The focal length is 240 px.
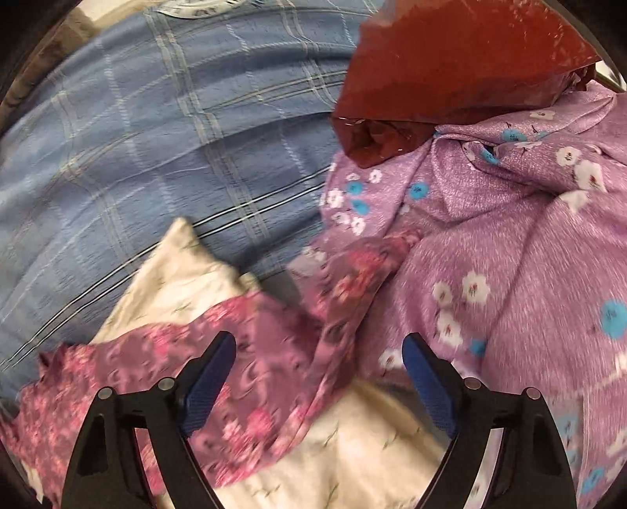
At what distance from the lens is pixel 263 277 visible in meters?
0.29

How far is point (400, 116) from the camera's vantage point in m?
0.18

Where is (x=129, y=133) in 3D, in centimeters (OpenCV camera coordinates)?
(-19.8, -14.1, 16.6)

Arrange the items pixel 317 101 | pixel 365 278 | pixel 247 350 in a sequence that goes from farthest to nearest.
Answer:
pixel 317 101 → pixel 247 350 → pixel 365 278

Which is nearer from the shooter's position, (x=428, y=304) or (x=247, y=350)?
(x=428, y=304)

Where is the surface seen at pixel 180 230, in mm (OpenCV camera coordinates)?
(-143, -38, 221)

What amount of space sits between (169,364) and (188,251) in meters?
0.12

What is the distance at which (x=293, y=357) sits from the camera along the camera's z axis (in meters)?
0.16

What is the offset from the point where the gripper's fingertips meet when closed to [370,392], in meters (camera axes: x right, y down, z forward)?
(0.037, 0.052, 0.019)

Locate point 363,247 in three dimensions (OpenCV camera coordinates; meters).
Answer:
(0.032, -0.013, 0.166)

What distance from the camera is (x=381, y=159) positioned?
24.3cm

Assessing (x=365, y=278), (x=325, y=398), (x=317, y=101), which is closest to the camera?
(x=325, y=398)

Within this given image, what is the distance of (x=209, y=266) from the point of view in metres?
0.23

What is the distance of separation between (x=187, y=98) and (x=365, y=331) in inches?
11.51

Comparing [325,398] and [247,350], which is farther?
[247,350]

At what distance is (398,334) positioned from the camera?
15.7 cm

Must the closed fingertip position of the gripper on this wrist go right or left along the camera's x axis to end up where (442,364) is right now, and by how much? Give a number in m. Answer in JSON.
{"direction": "right", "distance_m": 0.046}

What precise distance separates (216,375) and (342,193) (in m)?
0.23

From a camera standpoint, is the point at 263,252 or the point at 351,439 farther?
the point at 263,252

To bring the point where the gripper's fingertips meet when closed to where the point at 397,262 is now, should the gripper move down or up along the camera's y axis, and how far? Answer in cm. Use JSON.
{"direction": "up", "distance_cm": 3.9}

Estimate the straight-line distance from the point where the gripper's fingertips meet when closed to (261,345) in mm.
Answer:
66

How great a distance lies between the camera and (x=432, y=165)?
0.19 metres

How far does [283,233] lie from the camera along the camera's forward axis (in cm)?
28.1

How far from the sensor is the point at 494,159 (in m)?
0.14

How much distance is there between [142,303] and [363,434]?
0.26 m

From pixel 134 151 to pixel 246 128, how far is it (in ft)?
0.40

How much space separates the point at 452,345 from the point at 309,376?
0.09m
